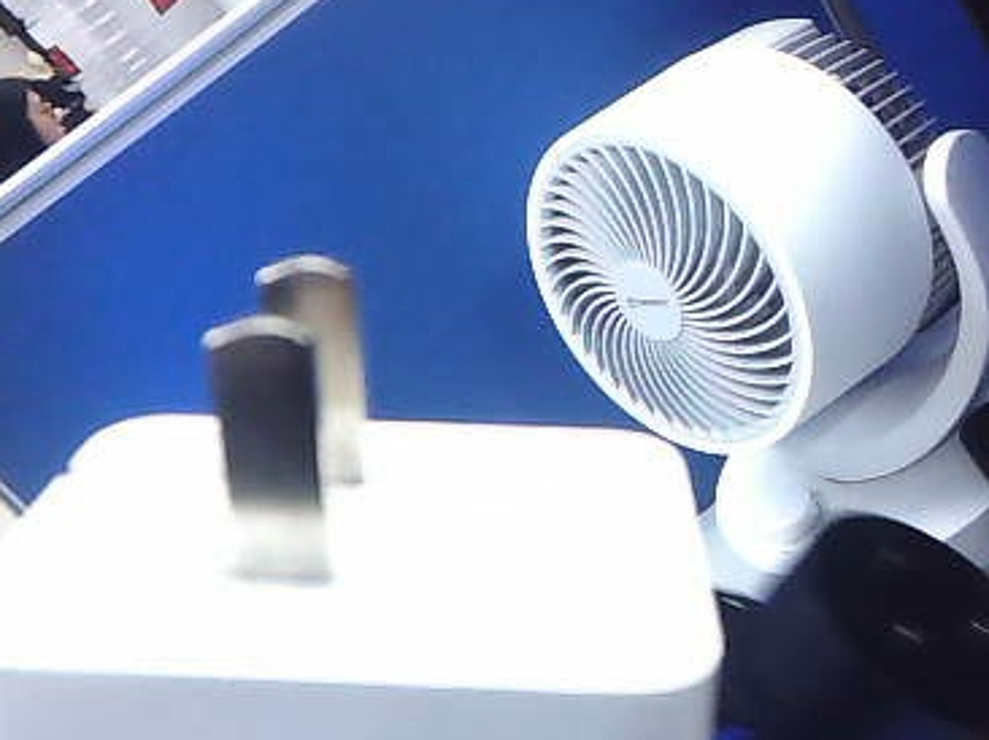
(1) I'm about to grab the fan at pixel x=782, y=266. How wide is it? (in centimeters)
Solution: Roughly 22.1 cm
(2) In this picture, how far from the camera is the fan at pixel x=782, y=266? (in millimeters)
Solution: Roughly 539 mm
